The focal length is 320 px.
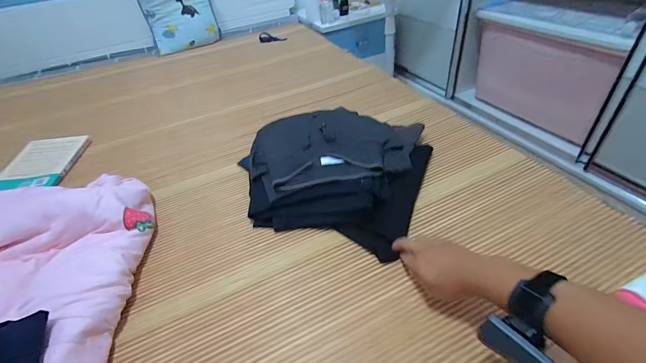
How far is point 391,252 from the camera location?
21.47 inches

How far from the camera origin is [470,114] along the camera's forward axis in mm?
1725

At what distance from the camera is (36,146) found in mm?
931

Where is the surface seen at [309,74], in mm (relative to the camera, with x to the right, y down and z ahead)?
(-66, -502, 1523)

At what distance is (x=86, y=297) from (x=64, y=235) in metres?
0.170

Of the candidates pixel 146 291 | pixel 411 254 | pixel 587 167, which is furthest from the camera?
pixel 587 167

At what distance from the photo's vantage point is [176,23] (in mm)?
1489

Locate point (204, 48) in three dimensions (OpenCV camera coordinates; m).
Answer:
(-0.570, -0.641, 1.563)

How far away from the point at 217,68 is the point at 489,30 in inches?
51.63

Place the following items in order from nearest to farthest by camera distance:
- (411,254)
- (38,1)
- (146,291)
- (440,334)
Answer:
(440,334) → (411,254) → (146,291) → (38,1)

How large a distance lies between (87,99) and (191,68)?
44.9 centimetres

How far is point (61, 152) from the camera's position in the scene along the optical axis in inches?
36.48

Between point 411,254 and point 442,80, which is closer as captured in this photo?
point 411,254

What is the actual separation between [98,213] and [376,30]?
1.509m

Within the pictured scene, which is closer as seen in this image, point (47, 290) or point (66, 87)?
point (47, 290)

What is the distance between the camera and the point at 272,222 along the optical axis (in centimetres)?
63.1

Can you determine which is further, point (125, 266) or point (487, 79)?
point (487, 79)

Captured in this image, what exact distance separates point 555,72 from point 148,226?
1633 millimetres

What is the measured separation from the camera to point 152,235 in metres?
0.627

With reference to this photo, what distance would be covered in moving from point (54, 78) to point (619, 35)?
7.109 ft

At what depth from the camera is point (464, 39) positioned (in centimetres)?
161.7

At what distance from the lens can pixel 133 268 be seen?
1.849ft

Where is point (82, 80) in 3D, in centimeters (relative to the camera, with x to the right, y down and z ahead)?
(-105.2, -44.2, 142.1)
